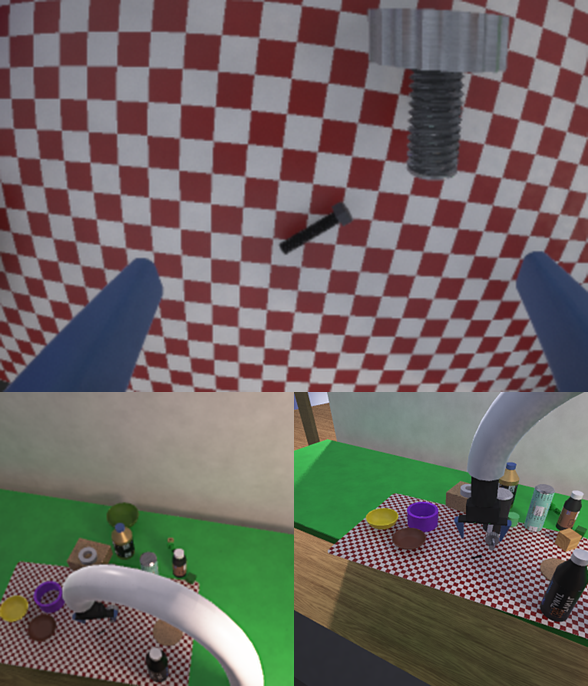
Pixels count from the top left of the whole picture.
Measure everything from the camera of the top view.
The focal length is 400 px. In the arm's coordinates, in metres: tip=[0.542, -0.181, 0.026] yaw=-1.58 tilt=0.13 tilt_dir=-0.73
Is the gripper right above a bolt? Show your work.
Bolt: pixel (317, 226)
Spot straight below the gripper: (324, 183)
Error right in the image: about -0.003 m
Error up in the image: about -0.014 m
Image right, in the arm's axes = (cos(yaw), sin(yaw)) = (cos(-1.58), sin(-1.58)) = (-0.009, -1.000)
Image up, in the arm's axes = (-sin(yaw), cos(yaw)) = (1.000, -0.009)
Move = error right * image right + error up * image up = -0.003 * (-0.009, -1.000) + (-0.014) * (1.000, -0.009) = (-0.014, 0.003) m
New position = tip + move = (0.542, -0.181) + (-0.014, 0.003) = (0.528, -0.178) m
Distance to move = sqrt((-0.014)^2 + 0.003^2) = 0.014 m
Lined up (within 0.02 m)? 0.014 < 0.02, so yes
